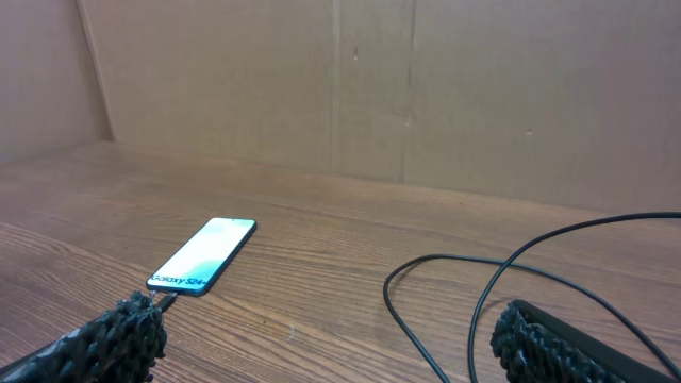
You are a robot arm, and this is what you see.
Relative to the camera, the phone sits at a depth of 40.1 cm.
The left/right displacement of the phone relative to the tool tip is 17.7 cm left.
